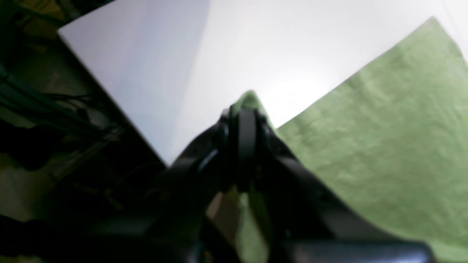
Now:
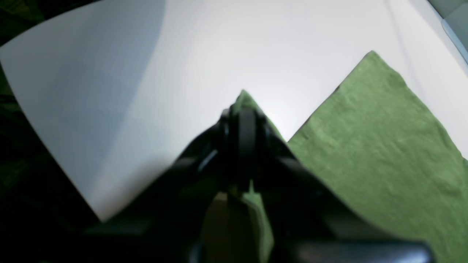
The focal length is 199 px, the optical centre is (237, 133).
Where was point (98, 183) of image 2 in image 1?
[172, 146]
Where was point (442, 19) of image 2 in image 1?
out of view
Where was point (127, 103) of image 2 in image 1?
[187, 75]
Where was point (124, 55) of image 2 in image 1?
[178, 30]
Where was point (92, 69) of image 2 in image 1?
[153, 46]
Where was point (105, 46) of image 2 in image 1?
[161, 23]
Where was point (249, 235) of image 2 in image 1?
hidden
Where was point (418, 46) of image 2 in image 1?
out of view
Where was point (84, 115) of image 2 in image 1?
[152, 87]
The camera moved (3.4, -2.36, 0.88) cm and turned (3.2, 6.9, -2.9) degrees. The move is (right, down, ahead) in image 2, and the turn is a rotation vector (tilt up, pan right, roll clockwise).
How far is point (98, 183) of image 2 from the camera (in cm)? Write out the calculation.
Same point in image 1: (172, 146)
Lens distortion: small
Corrected for the turn = (172, 146) rotated by (-3.2, -6.9, 2.9) degrees = (143, 154)
Shift in x = 143 - 98 = 45 px
Pixels from centre = 143 - 237 = -94 px
Depth = (focal length × move right - pixels from centre × move ahead) / shift = (199 × 3.4 - (-94) × 0.88) / 45 = (676.6 - (-82.72)) / 45 = 759.32 / 45 = 16.9 cm
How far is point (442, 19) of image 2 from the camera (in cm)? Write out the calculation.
Same point in image 1: out of view, so can't triangulate
Estimated depth ≈ 47.3 cm
